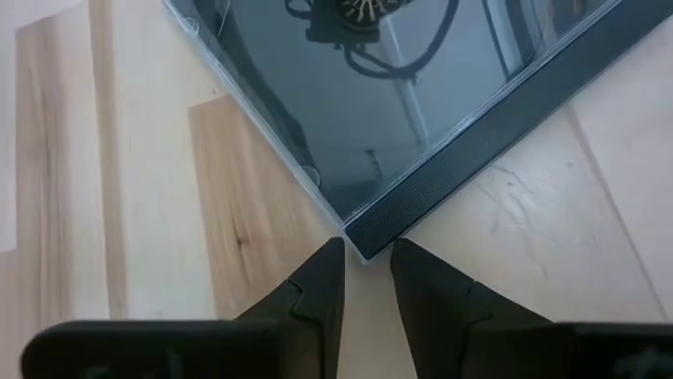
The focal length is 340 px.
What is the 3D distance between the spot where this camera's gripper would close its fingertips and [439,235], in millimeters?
23

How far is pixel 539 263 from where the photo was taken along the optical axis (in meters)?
0.104

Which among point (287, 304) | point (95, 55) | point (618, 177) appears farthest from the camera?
point (95, 55)

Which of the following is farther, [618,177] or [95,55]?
[95,55]

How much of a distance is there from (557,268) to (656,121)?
55mm

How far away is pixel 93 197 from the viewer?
0.140 m

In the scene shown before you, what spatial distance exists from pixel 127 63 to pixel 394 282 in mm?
145

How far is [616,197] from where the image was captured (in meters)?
0.104

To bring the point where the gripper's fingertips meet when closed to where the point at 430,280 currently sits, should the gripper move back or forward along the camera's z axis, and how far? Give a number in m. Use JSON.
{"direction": "back", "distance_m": 0.034}

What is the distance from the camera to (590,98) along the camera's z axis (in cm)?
10.8

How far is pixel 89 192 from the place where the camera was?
140mm

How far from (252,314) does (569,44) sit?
126 millimetres

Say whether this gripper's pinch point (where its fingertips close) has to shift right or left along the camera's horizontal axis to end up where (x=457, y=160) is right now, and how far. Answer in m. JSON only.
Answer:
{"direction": "right", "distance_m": 0.028}

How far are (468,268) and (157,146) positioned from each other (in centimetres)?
12.6

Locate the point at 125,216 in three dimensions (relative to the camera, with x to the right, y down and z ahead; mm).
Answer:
(-84, 9, 135)

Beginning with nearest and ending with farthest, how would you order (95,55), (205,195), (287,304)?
1. (287,304)
2. (205,195)
3. (95,55)

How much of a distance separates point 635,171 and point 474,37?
0.218ft

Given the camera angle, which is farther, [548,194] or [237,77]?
[237,77]

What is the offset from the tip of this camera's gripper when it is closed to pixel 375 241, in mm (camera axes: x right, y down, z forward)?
(2, -3, 2)

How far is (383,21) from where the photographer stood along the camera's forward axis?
0.127 m

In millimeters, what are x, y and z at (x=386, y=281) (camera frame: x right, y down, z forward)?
(16, 29, 112)

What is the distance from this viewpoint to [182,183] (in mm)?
133

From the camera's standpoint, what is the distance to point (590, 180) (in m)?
0.106

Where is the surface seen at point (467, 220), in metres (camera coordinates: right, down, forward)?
(0.042, 0.009, 0.110)

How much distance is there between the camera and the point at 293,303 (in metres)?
0.064

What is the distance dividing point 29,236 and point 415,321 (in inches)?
6.31
